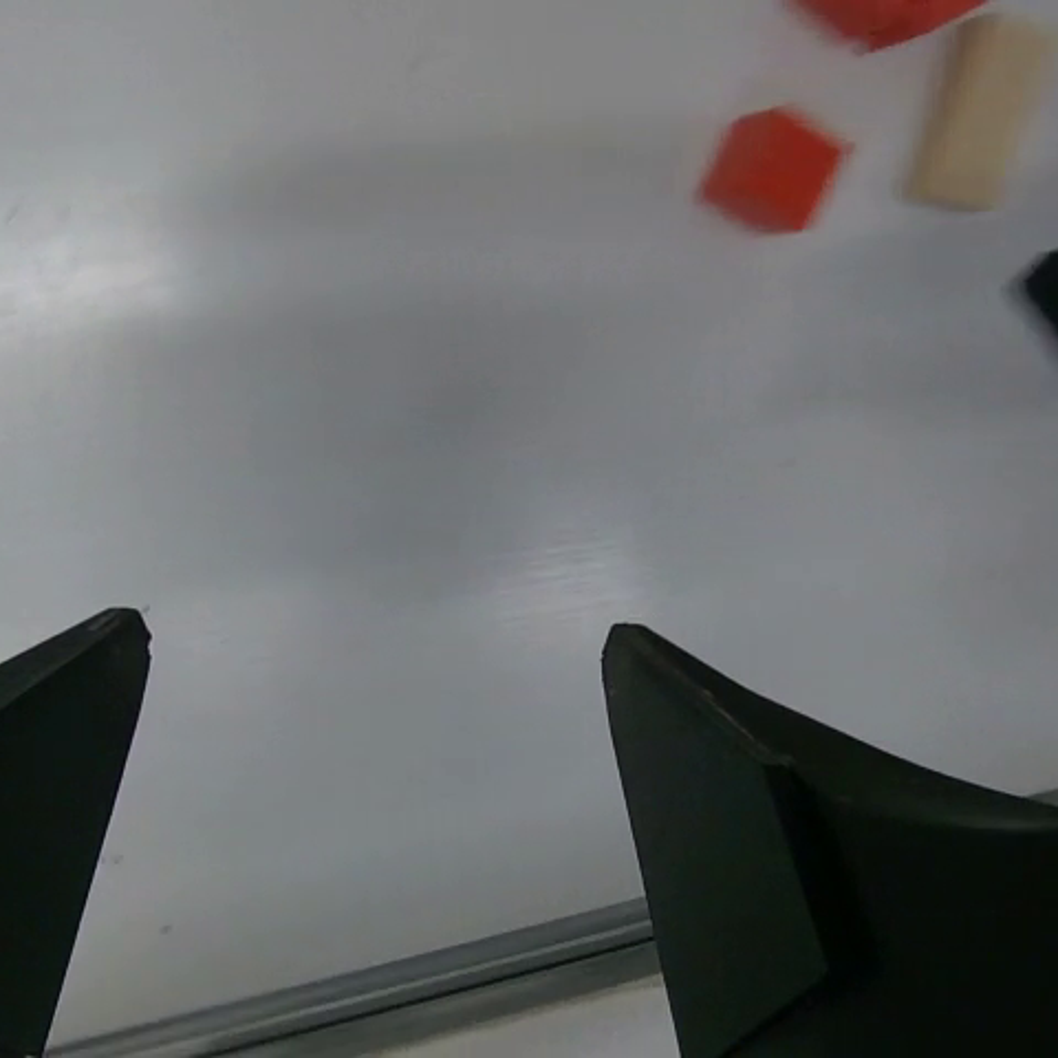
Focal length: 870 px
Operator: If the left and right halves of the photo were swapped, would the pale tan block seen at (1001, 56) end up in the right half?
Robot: No
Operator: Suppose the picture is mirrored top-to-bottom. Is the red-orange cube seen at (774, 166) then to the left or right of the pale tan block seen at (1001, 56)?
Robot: Left
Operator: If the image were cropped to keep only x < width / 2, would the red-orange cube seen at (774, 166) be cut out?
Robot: Yes
